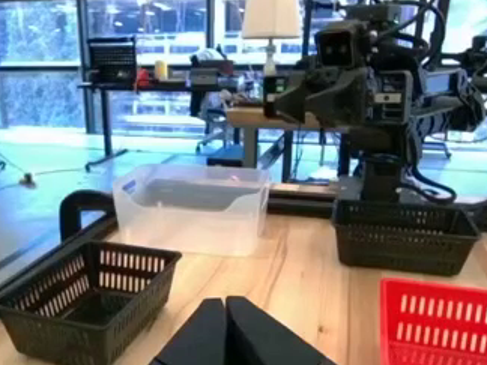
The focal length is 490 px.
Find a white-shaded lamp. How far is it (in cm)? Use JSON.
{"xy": [271, 18], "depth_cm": 194.6}
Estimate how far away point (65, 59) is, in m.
4.85
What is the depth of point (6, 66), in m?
5.10
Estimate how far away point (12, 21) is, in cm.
488.6
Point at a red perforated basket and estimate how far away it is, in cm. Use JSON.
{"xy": [475, 358], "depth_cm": 39.9}
